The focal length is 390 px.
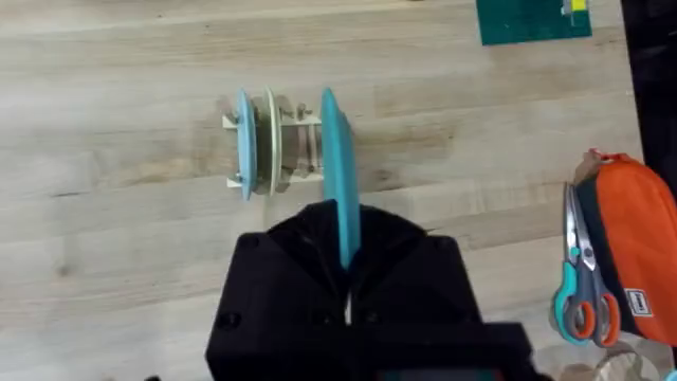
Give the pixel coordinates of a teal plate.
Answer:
(337,174)

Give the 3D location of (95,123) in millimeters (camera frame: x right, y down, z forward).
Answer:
(-281, -70, 438)

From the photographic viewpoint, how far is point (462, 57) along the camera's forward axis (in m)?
0.507

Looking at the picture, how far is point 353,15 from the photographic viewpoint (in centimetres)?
48.7

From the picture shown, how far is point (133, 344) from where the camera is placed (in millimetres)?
436

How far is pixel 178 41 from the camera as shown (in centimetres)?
45.5

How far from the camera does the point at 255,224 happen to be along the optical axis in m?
0.461

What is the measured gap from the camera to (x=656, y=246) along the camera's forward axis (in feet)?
1.499

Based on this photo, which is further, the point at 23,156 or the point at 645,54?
the point at 645,54

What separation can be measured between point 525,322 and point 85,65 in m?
0.622

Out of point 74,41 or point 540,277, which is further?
point 540,277

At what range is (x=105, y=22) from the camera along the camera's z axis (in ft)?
1.455

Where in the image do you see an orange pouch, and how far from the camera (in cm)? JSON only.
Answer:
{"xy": [629, 238], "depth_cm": 47.2}

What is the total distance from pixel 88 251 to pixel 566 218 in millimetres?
590

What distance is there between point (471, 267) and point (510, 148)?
165 millimetres

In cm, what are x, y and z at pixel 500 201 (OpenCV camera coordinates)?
(20.7, 2.2, 50.7)

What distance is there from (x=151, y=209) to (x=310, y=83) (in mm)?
238

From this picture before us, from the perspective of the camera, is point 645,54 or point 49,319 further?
point 645,54

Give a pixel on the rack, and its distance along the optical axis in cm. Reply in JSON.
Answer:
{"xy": [302, 143], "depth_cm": 46.8}

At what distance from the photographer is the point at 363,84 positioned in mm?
486
